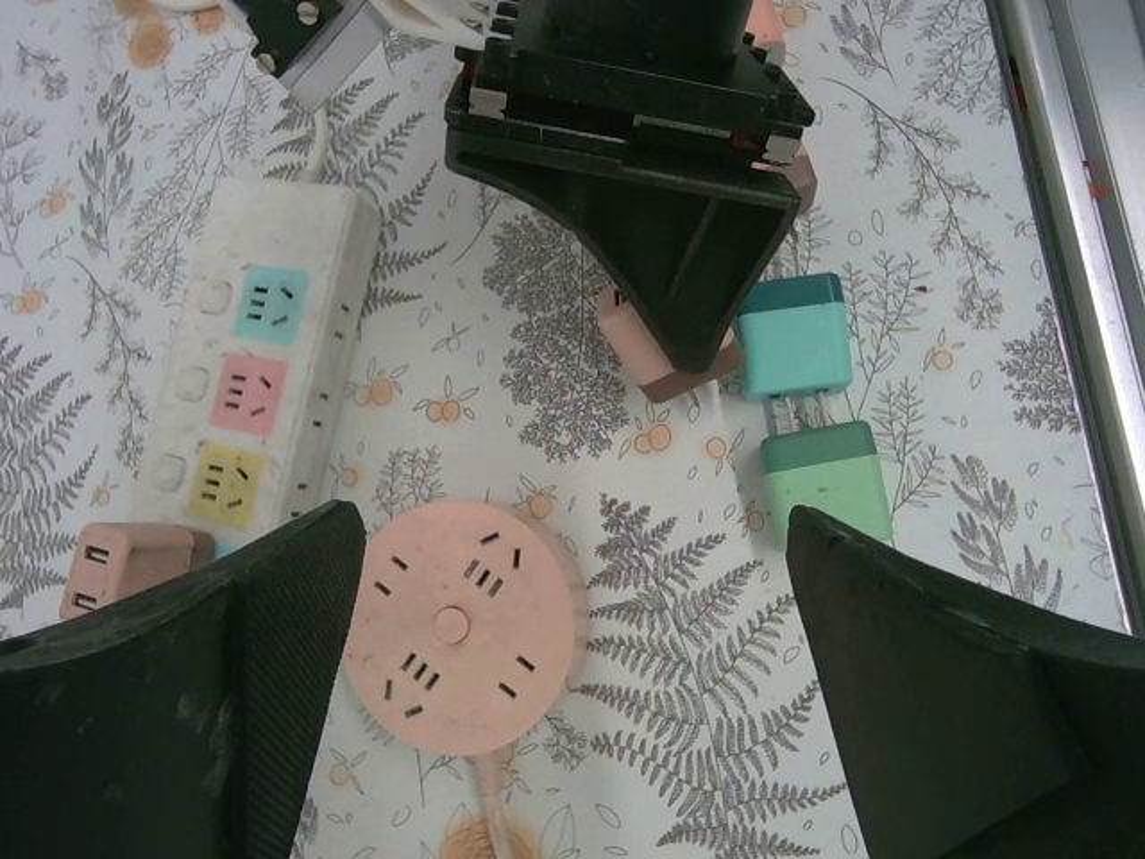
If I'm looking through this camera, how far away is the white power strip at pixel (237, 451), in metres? 0.311m, roughly.
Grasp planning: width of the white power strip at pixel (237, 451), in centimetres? 8.1cm, roughly.
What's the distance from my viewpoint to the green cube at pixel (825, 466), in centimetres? Around 26.0cm.
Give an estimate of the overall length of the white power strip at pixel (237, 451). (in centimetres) close to 16.7cm
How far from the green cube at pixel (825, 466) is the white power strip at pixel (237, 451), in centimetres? 24.8cm
